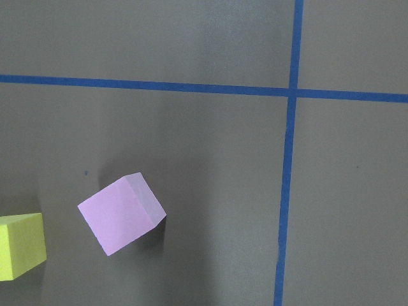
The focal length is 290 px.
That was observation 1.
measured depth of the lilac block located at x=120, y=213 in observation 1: 308 millimetres
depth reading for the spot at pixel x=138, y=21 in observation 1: 367 millimetres
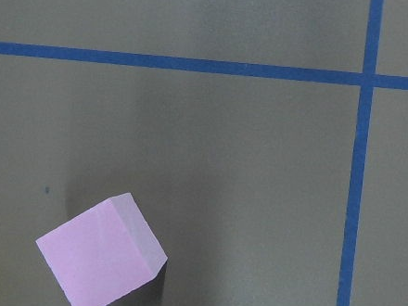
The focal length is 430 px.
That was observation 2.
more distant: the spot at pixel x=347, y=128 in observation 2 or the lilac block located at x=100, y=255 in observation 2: the spot at pixel x=347, y=128 in observation 2
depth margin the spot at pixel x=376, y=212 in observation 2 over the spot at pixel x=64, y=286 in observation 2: 48 millimetres
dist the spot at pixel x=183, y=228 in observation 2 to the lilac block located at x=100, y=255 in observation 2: 80 millimetres
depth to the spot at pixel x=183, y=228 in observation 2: 348 millimetres
